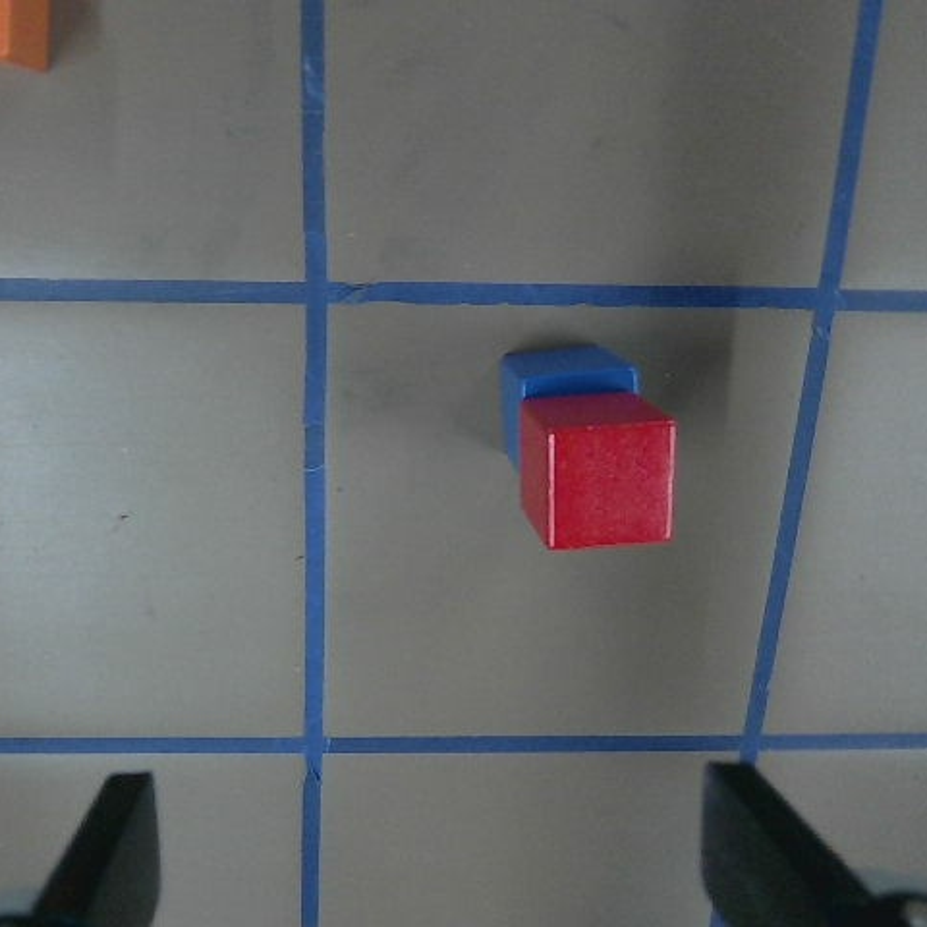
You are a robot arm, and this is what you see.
Input: By how much, and which way, is the block at pixel [595, 452] off to the side of the gripper (cm)? Tell me briefly.
Output: Maybe 7.8 centimeters right.
Input: What advance is still needed to bring the fingertips level with the block at pixel [595, 452] (cm)? Tell me briefly.
Output: Estimated 18.6 centimeters.
